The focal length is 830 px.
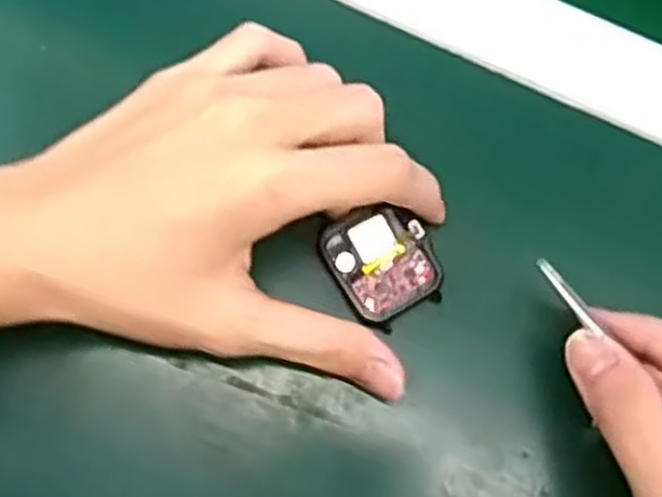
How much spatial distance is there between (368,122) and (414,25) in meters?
0.231

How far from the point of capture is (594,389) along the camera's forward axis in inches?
10.89

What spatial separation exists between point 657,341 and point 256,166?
0.146m

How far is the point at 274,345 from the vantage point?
0.940 feet

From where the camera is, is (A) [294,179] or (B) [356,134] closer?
(A) [294,179]

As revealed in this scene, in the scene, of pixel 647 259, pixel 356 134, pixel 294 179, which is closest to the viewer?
pixel 294 179

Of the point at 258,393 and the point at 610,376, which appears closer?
the point at 610,376

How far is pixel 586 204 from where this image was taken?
489 mm

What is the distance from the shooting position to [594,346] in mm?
281

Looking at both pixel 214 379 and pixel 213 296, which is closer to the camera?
pixel 213 296

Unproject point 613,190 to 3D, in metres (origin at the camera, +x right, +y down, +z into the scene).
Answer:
(0.163, -0.033, 0.482)

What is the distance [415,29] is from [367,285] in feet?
0.804

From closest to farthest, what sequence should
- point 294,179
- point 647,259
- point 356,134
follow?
point 294,179 → point 356,134 → point 647,259

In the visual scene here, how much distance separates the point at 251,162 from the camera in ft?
0.872

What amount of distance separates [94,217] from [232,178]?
4.9cm

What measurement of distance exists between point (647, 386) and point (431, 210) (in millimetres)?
98

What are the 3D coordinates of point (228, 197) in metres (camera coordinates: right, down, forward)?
(-0.033, -0.016, 0.264)

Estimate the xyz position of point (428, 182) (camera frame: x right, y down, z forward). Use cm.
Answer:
(3.5, -2.4, 30.2)

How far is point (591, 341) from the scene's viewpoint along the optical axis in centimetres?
28.2

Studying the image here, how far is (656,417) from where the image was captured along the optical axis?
26.6 centimetres

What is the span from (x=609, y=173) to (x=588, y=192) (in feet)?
0.054

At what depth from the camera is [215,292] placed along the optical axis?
0.279 m

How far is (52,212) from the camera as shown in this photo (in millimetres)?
276
